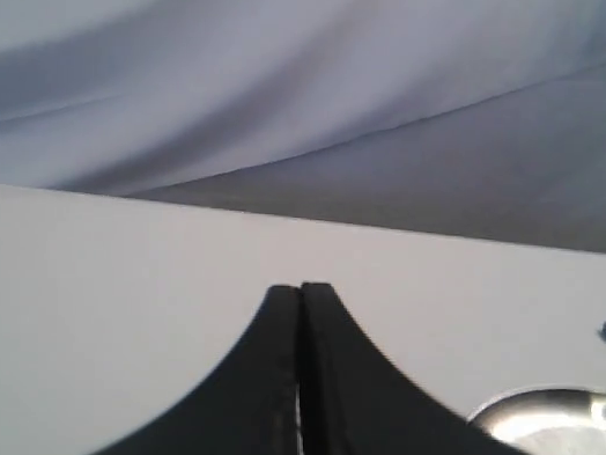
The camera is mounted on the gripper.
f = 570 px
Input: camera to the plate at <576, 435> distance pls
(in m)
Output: roughly 0.421 metres
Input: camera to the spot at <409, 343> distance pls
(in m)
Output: roughly 0.505 metres
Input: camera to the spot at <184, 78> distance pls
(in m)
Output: roughly 1.036 metres
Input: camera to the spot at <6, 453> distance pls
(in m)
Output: roughly 0.359 metres
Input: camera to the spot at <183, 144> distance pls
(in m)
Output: roughly 1.099 metres
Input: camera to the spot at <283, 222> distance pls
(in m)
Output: roughly 0.704 metres
